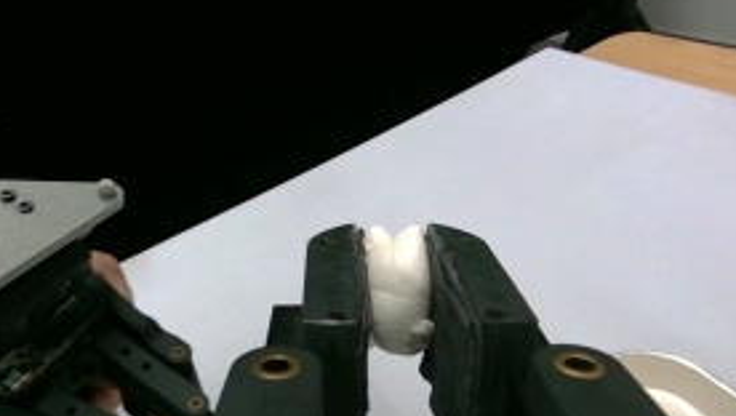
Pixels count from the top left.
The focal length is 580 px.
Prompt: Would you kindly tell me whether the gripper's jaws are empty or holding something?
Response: The jaws are holding something.

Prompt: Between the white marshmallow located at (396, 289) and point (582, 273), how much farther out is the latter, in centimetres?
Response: approximately 24.2 cm

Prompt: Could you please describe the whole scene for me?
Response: A dark gripper is holding a small, soft-looking white object between its two jaws above a pale work surface. Part of another mechanical device with a grey plate is at the left, and the rim of a light-coloured container shows in the lower right corner. The background at the upper left is very dark, and a wooden-looking surface is visible at the upper right.

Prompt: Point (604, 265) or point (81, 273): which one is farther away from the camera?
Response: point (604, 265)

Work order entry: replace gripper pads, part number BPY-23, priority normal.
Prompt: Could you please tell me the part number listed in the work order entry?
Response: BPY-23

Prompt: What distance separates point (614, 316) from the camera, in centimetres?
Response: approximately 30.4 cm

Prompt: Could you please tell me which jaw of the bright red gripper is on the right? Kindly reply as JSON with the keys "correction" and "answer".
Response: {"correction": "The gripper is not bright red; it is black or very dark.", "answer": "The jaw on the right is a dark one with a brass-coloured ring below it."}

